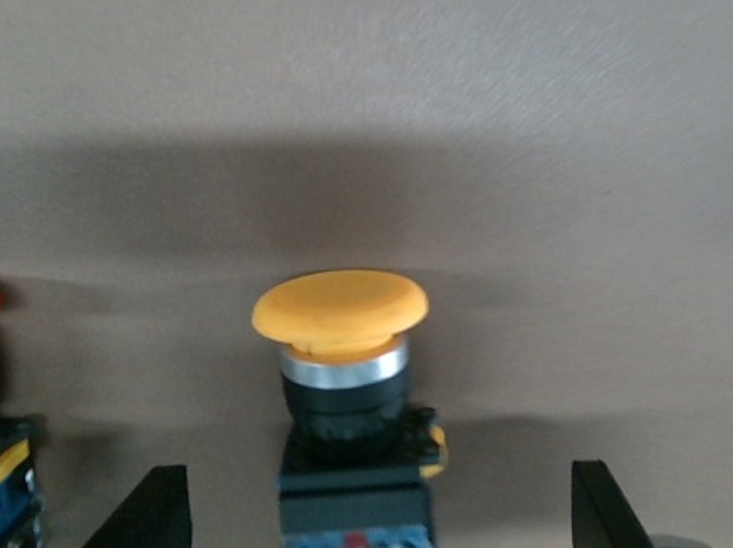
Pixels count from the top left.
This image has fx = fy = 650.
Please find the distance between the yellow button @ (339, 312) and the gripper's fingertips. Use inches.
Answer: 1.8in.
